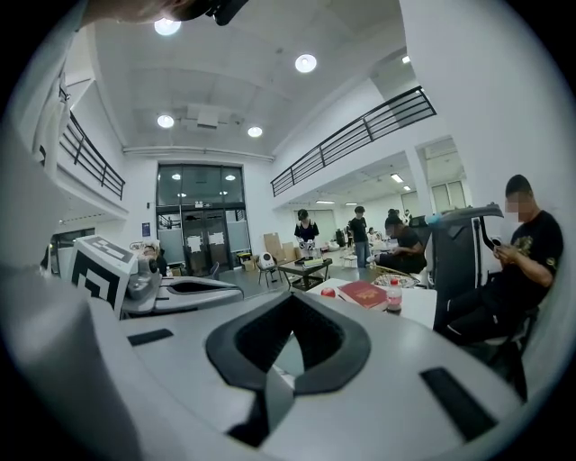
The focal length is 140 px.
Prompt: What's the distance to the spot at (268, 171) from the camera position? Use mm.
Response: 6297 mm

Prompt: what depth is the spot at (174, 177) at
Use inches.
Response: 167.2 in

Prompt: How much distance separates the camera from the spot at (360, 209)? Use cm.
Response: 316.5 cm

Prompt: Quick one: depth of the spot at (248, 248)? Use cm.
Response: 567.5 cm

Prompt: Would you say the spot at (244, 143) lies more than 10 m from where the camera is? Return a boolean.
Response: false

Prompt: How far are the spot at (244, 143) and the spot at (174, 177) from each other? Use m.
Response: 3.321 m

